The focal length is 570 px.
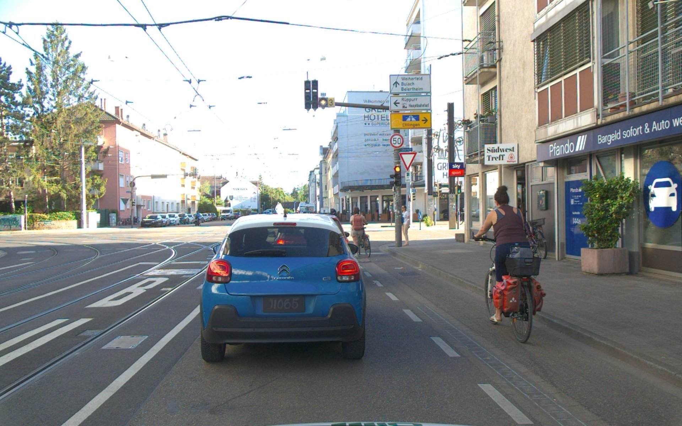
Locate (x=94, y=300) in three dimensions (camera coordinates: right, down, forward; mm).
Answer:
(-4408, 1520, 10024)

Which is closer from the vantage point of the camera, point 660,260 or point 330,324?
point 330,324

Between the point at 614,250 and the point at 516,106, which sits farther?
the point at 516,106

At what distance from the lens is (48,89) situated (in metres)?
57.2

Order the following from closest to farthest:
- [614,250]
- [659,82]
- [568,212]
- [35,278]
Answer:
1. [659,82]
2. [614,250]
3. [35,278]
4. [568,212]

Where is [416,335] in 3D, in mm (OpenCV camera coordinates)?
(893, 1529, 7313)

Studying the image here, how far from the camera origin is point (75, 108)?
5963cm

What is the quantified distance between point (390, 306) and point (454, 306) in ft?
3.41

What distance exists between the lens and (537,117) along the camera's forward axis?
48.1ft

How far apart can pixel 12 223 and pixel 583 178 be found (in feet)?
188

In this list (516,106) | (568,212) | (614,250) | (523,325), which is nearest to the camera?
(523,325)

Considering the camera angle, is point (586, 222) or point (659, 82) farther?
point (586, 222)

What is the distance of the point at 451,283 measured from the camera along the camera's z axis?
12.1 metres

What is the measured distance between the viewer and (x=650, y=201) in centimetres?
1123

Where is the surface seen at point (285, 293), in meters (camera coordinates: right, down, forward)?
(-0.58, 0.76, 5.50)

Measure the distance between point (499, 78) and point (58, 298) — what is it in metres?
14.6

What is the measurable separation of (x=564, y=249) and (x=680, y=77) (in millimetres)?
6131

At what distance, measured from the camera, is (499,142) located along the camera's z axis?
19.0m

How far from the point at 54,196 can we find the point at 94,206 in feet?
19.7

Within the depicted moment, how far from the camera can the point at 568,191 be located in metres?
14.6

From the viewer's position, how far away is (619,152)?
1222 centimetres

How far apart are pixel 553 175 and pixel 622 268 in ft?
15.1

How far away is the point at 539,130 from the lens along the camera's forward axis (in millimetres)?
14605
